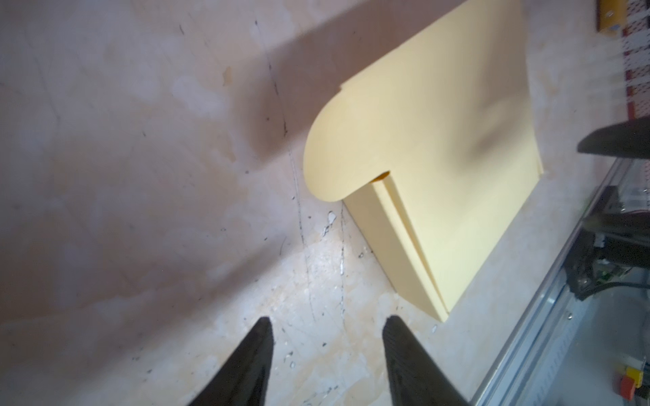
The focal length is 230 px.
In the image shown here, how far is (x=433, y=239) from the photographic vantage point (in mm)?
128

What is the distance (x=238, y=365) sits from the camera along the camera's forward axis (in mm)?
68

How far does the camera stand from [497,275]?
24.7 cm

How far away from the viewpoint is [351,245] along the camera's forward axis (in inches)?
6.14

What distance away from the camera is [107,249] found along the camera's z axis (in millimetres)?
98

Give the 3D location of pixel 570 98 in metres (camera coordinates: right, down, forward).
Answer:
(0.324, -0.128, 0.309)

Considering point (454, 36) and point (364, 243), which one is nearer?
point (454, 36)

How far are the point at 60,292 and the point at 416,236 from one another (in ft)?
0.518

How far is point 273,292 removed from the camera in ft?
0.435

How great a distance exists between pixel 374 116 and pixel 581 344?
0.543 metres

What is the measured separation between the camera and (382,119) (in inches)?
3.99

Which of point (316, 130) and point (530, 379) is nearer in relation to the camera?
point (316, 130)

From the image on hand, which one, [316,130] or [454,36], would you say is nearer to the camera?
[316,130]

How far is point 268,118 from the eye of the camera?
12.6 centimetres

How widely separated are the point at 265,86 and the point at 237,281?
10.0 centimetres

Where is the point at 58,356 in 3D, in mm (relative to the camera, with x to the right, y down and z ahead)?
(-110, 59, 93)

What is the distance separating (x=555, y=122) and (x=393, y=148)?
32.5cm

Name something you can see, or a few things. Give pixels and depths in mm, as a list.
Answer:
- box [439, 168]: 123 mm
